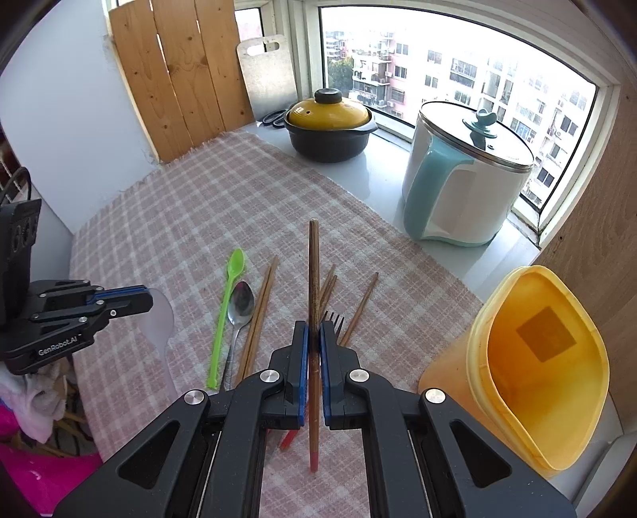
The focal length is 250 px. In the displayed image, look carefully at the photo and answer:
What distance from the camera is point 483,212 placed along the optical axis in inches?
9.38

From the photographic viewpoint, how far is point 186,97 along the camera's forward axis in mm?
405

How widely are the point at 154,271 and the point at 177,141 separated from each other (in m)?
0.36

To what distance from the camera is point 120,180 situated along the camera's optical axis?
0.43 m

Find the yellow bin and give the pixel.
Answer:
[537,359]

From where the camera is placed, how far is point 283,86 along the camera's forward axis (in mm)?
527

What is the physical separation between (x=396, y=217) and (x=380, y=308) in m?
0.15

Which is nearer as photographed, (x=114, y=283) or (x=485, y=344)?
(x=485, y=344)

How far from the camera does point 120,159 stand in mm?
399

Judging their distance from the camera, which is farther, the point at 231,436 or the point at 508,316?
the point at 508,316

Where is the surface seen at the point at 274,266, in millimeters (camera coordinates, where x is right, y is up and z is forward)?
(-48, -2, 298)

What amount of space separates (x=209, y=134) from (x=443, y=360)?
0.65 m

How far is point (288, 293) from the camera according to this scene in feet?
0.92

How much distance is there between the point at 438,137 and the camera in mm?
211

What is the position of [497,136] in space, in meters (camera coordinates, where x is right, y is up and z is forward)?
(0.233, 0.163, 0.212)

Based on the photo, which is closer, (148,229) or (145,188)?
(148,229)

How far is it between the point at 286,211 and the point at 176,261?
0.18 metres

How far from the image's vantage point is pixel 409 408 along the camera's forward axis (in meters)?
0.07
